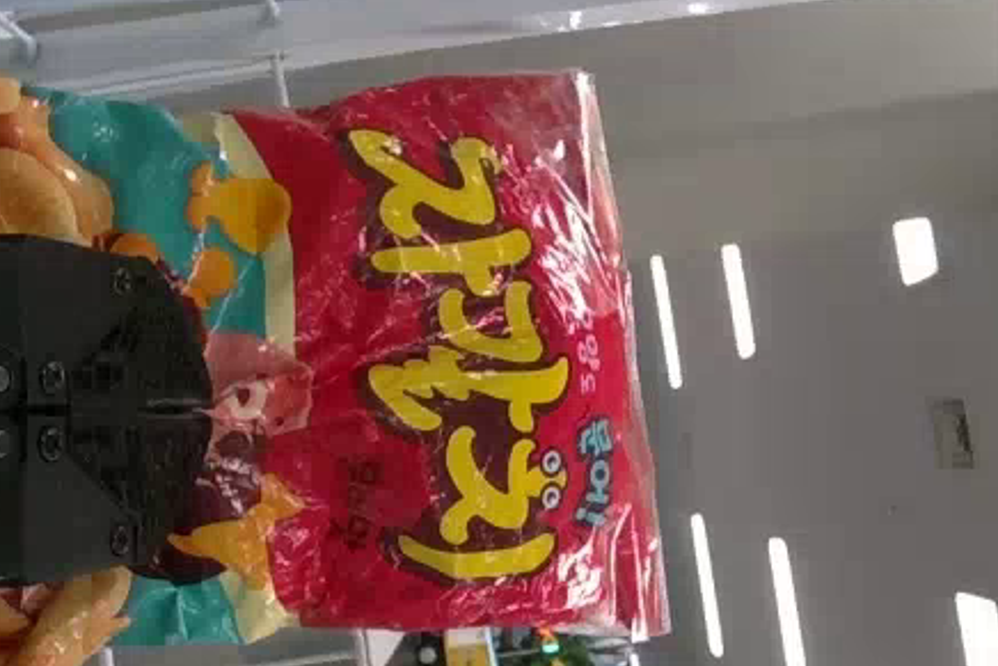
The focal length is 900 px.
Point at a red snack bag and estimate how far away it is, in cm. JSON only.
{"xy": [463, 474], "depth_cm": 21.8}
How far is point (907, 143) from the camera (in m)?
1.493
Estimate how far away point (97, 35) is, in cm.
27.6
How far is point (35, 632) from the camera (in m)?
0.184
